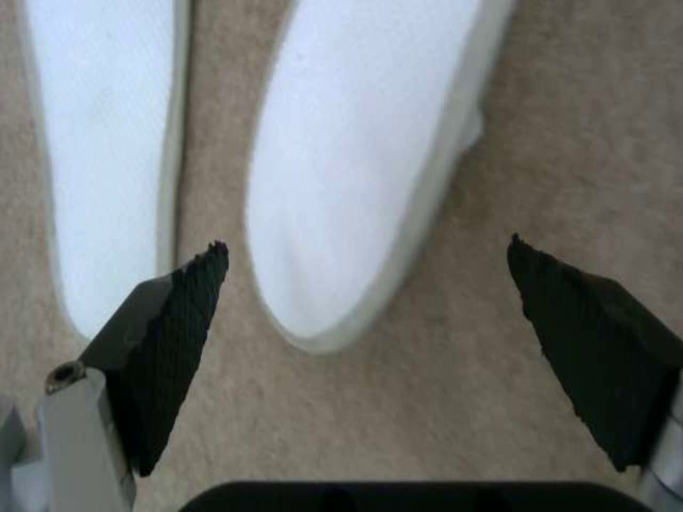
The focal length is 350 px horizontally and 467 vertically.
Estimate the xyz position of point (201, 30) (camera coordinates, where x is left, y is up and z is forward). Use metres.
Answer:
(0.089, 0.107, 0.218)

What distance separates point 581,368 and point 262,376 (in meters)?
0.159

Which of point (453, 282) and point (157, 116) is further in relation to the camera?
point (157, 116)

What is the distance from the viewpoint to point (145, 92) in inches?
8.26

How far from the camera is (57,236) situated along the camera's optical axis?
0.229m

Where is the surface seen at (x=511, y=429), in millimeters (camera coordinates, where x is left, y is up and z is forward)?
(-76, -58, 153)

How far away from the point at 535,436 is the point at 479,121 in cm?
10.8

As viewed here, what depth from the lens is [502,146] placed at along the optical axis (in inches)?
6.11

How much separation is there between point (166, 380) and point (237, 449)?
139 millimetres

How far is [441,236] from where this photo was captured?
16.5 cm

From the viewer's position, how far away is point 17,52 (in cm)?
28.3

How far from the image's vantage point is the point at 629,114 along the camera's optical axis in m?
0.139

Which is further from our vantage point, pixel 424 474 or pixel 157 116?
pixel 157 116

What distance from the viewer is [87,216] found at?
0.220 metres

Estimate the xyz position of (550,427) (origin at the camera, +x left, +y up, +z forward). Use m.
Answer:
(-0.090, -0.056, 0.148)

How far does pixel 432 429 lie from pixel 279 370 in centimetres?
8.6

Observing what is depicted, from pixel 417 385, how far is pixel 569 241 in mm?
83

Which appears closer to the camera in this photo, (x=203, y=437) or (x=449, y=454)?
(x=449, y=454)

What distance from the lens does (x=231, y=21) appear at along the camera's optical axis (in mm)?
209

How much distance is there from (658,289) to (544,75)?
79 millimetres

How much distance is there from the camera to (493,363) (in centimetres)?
15.6
